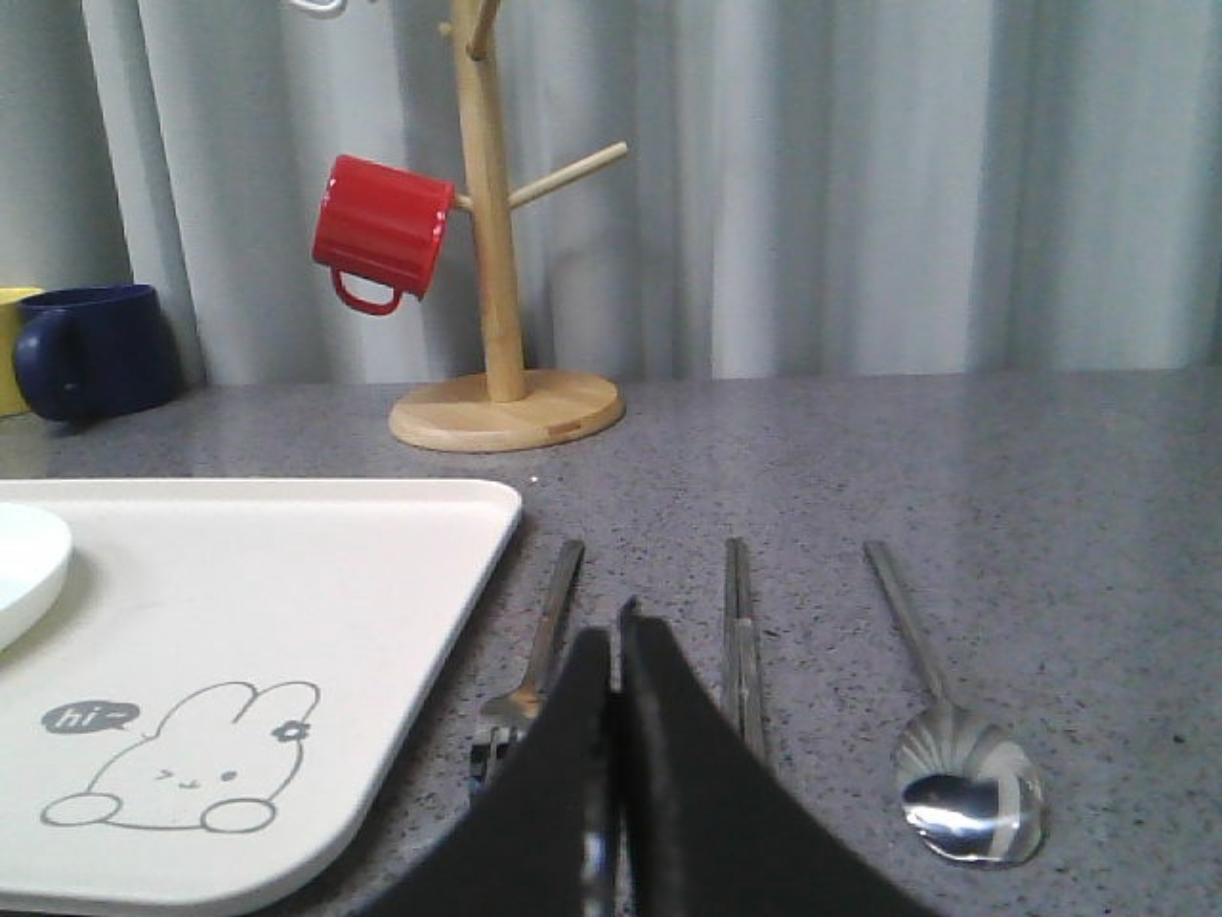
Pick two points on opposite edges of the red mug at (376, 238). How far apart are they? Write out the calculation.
Real size ≈ 6.6 cm
Edges: (318, 223), (436, 255)
Size in the image = √((436 - 318)² + (255 - 223)²) = 122 px
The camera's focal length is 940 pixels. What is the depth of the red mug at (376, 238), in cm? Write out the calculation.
Depth = focal length × real size / size in the image = 940 × 6.6 / 122 = 50.9 cm
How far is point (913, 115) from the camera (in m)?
0.61
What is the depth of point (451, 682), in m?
0.32
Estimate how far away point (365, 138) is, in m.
0.65
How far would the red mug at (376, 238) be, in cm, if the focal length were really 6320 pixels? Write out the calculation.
Depth = focal length × real size / size in the image = 6320 × 6.6 / 122 = 341.9 cm
